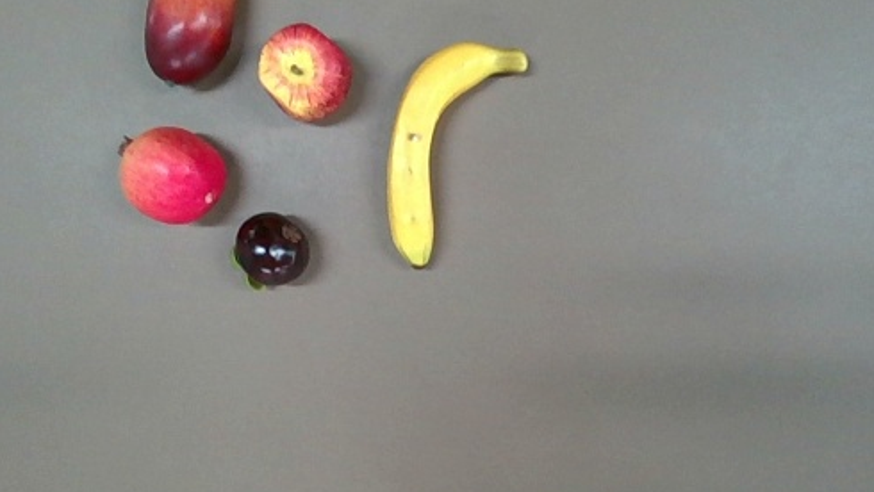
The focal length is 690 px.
the banana depth (from camera) (m): 0.55
the apple depth (from camera) (m): 0.52
the apple width (m): 0.07
